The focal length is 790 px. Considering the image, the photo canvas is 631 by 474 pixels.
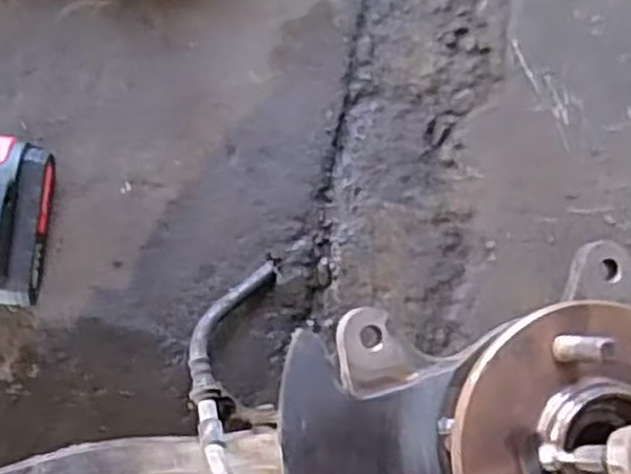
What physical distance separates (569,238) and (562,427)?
17.4cm

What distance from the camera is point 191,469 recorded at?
1.503 feet

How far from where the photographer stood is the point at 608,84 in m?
0.535

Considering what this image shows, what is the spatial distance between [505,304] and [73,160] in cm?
29.0

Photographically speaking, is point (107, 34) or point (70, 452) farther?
point (107, 34)

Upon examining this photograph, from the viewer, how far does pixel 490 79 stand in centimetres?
53.7

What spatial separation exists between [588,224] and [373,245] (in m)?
0.127

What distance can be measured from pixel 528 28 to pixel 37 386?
38.7cm

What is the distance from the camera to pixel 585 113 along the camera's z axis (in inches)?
20.99

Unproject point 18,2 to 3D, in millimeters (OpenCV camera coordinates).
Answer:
(-201, -159, 521)

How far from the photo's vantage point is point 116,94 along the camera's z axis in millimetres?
520

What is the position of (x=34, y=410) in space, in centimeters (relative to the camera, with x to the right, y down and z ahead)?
(-18.6, 11.5, 49.6)

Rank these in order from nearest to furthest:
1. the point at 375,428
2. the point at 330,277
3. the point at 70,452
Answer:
1. the point at 375,428
2. the point at 70,452
3. the point at 330,277

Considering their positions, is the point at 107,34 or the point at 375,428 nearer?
the point at 375,428

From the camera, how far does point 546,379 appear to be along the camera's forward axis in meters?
0.385

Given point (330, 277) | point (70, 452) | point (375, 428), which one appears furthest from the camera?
point (330, 277)

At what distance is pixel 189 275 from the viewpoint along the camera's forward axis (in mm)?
514

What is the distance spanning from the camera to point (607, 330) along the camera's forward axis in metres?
0.398

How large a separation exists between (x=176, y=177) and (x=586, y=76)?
0.851ft

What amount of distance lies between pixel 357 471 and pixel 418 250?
0.569 feet

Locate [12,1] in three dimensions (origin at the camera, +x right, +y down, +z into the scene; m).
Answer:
(-0.206, -0.160, 0.522)

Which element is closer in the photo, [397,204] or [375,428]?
[375,428]

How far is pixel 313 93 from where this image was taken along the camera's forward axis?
53.2 centimetres
